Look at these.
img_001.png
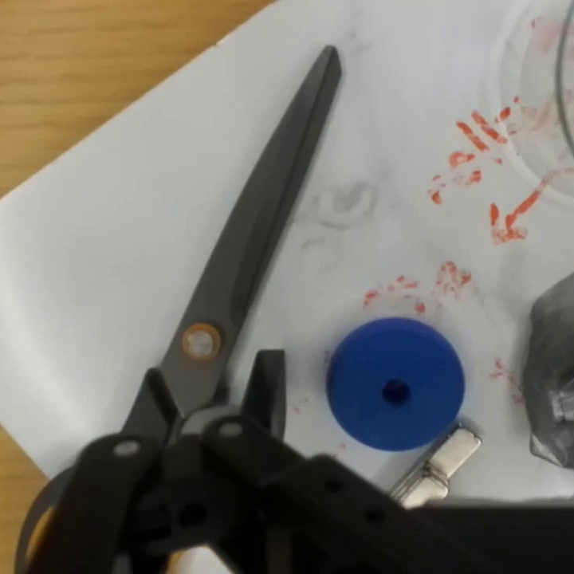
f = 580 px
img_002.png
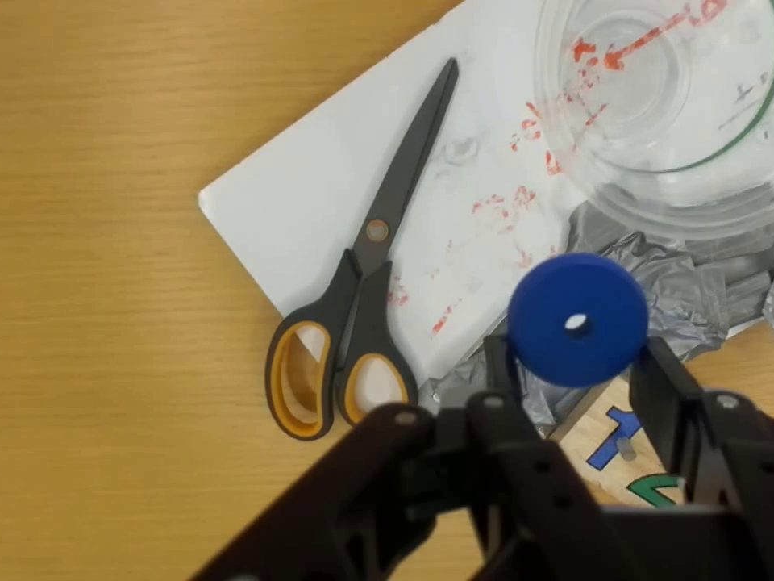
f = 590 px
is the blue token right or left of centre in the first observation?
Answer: right
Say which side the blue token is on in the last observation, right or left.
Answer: right
